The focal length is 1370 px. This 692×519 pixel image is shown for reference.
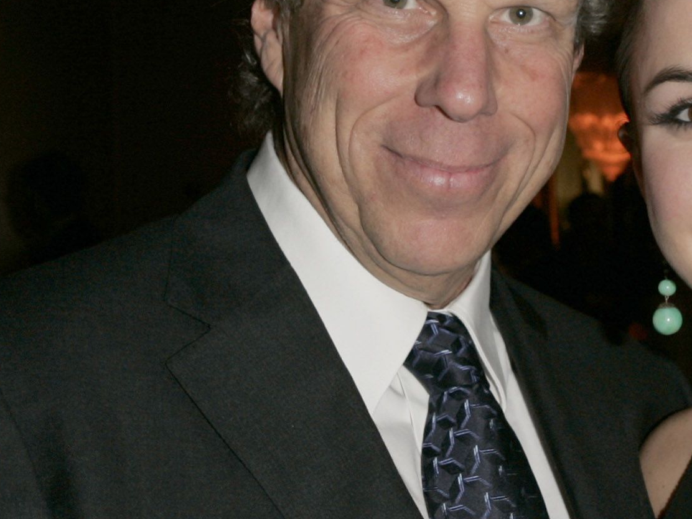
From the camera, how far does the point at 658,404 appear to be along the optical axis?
1.96 m

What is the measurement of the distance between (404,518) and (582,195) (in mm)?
5626

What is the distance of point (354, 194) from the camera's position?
142 centimetres

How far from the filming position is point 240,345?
1.33m

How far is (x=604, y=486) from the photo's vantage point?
158 cm

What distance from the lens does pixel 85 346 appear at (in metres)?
1.29

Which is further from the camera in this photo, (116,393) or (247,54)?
(247,54)

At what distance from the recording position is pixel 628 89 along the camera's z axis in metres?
1.61

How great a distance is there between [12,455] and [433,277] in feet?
1.52

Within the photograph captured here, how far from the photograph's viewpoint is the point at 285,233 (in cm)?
147

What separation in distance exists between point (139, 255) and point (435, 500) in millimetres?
384

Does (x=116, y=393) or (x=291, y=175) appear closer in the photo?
(x=116, y=393)

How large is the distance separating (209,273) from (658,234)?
507 mm

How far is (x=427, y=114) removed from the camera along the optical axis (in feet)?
4.59

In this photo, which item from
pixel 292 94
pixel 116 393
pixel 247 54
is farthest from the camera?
pixel 247 54

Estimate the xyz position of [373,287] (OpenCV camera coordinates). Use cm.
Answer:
(3, 3, 144)

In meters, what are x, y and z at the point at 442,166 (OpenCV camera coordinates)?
(0.10, -0.09, 1.38)

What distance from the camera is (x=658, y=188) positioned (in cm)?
152

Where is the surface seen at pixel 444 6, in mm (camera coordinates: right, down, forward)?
(101, -261, 1416)

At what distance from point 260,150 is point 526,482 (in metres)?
0.48

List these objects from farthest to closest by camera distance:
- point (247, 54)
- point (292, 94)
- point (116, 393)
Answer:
point (247, 54) > point (292, 94) > point (116, 393)

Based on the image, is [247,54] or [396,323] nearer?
[396,323]

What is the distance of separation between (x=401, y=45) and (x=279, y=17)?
20cm
